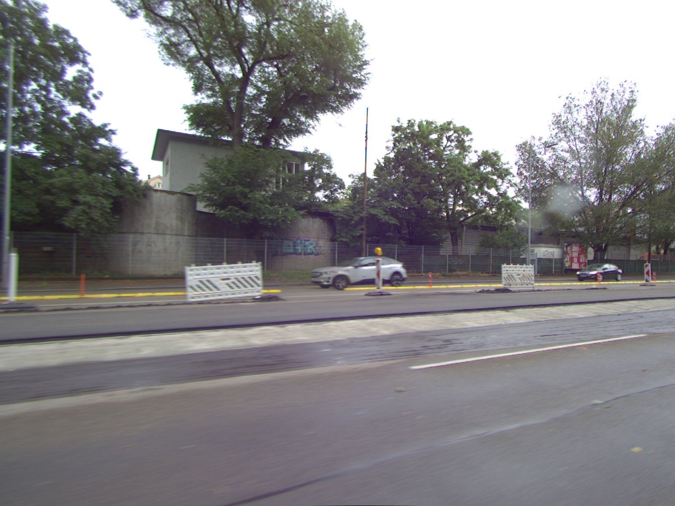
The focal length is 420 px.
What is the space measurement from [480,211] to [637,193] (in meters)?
17.7

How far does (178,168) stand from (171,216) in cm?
994

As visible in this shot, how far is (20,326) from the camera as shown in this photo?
25.2 ft

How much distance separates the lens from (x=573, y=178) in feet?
133

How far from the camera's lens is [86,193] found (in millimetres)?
21008

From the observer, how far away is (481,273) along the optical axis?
34239 millimetres

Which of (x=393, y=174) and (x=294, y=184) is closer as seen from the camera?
(x=294, y=184)

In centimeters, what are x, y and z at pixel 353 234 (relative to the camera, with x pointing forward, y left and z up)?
(3147, -124, 134)

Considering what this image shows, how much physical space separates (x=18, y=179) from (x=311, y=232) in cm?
1643

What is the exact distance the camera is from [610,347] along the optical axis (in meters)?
6.73

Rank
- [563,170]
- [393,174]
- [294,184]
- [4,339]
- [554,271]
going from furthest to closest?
[563,170], [554,271], [393,174], [294,184], [4,339]

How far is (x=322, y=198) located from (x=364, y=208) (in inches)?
126

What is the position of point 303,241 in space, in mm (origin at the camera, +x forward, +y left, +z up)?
(28826, 2318, 751)

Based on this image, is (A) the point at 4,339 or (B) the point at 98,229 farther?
(B) the point at 98,229

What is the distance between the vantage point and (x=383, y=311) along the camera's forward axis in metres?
10.0

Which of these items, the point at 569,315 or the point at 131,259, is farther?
the point at 131,259

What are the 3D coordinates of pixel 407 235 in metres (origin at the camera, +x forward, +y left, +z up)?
(33.50, -5.74, 1.38)

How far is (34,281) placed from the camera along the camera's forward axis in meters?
19.5

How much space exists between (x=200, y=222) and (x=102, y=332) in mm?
21169

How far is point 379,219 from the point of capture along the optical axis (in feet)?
106

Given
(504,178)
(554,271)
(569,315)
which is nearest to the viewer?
(569,315)

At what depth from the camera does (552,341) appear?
7.22 metres

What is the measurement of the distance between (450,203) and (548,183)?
74.9 feet
